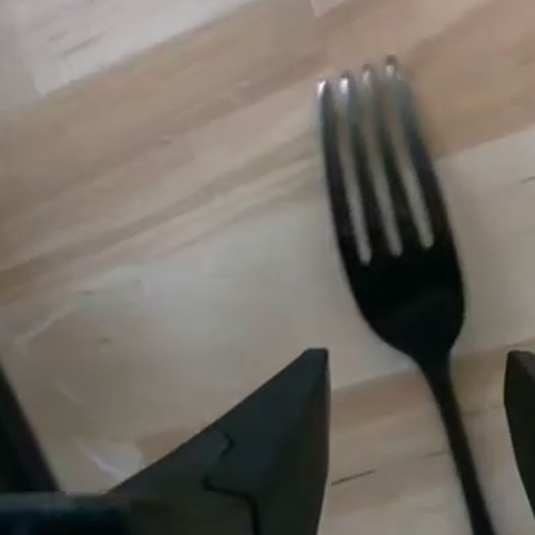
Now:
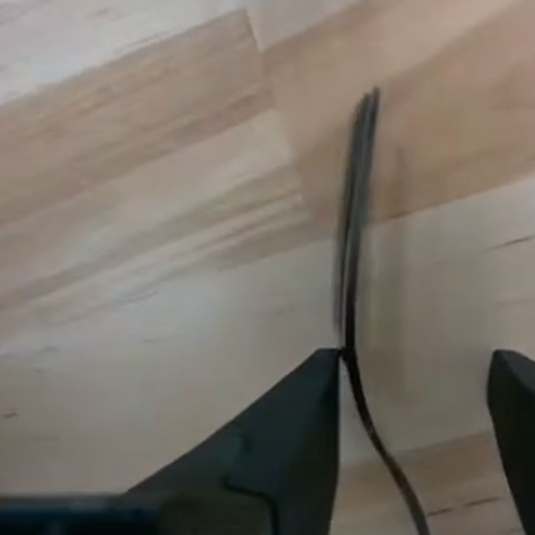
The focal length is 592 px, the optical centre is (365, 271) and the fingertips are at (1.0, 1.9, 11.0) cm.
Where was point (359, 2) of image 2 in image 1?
out of view
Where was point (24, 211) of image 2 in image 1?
[114, 164]
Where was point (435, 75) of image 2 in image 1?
[467, 34]
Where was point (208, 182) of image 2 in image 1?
[274, 132]
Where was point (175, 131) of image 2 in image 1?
[245, 89]
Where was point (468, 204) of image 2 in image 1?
[495, 146]
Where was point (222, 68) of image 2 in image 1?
[285, 32]
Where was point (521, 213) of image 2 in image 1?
out of view
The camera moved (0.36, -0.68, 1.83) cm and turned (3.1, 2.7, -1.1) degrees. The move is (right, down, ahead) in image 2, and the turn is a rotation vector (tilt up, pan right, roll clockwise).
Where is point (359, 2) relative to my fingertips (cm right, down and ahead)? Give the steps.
Same point in image 1: out of view, so can't triangulate
Estimated depth ≈ 9.6 cm
Right of the camera = (x − centre x) × depth / focal length = (359 − 365) × 9.6 / 592 = -0.1 cm
Down from the camera = (y − centre y) × depth / focal length = (2 − 271) × 9.6 / 592 = -4.4 cm
Offset = (right, down, depth) − fingertips = (-0.1, -4.4, 9.6) − (1.0, 1.9, 11.0) = (-1.1, -6.3, -1.4) cm
Between the fingers? no
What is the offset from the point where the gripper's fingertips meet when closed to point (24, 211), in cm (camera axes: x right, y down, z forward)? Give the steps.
Same point in image 1: (114, 164)
Lens distortion: small
Corrected for the turn = (114, 164) rotated by (-3.1, -2.7, 1.1) degrees = (85, 190)
Disparity in x = 85 − 24 = 61 px
Pixels from centre = 85 − 365 = -280 px
Depth = (focal length × move right − pixels from centre × move ahead) / disparity = (592 × 0.36 − (-280) × 1.83) / 61 = (213.12 − (-512.4)) / 61 = 725.52 / 61 = 11.9 cm
Right of the camera = (x − centre x) × depth / focal length = (24 − 365) × 11.9 / 592 = -6.9 cm
Down from the camera = (y − centre y) × depth / focal length = (211 − 271) × 11.9 / 592 = -1.2 cm
Offset = (right, down, depth) − fingertips = (-6.9, -1.2, 11.9) − (1.0, 1.9, 11.0) = (-7.9, -3.1, 0.9) cm
Between the fingers? no
